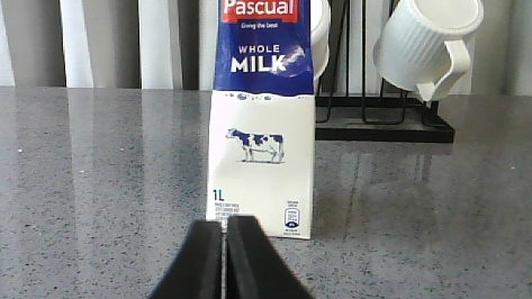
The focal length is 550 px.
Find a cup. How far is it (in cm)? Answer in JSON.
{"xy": [422, 57], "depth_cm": 53.5}
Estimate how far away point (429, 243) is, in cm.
38.6
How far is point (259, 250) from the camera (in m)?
0.10
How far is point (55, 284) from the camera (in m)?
0.34
